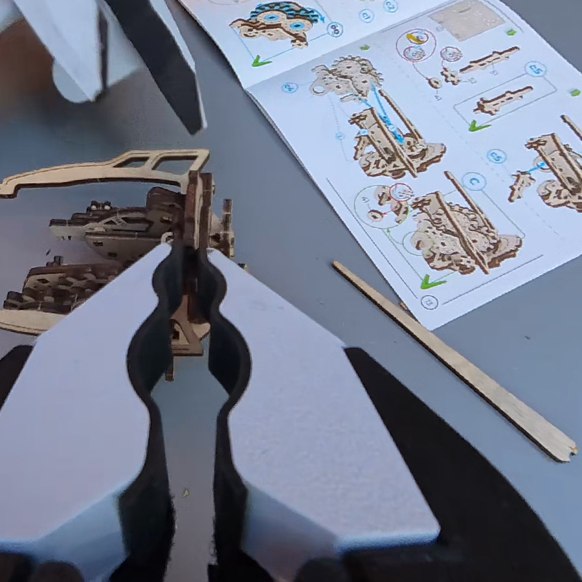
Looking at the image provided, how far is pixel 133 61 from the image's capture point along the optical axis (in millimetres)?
209

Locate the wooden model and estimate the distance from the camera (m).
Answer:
(114, 239), 0.169 m

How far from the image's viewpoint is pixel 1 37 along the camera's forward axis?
0.286 m

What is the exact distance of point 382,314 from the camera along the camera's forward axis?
217 millimetres

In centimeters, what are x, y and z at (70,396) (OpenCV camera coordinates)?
(-3.6, 1.7, 7.9)

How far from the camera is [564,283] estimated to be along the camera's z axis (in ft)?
0.743

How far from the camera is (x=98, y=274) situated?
15.1cm

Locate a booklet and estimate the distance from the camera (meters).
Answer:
[417, 98], 0.267 meters

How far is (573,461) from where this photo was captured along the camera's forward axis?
0.196 meters

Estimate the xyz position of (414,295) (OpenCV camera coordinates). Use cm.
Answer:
(4.5, 0.2, 22.0)

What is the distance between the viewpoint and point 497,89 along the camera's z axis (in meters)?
0.272

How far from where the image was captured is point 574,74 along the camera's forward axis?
0.913ft
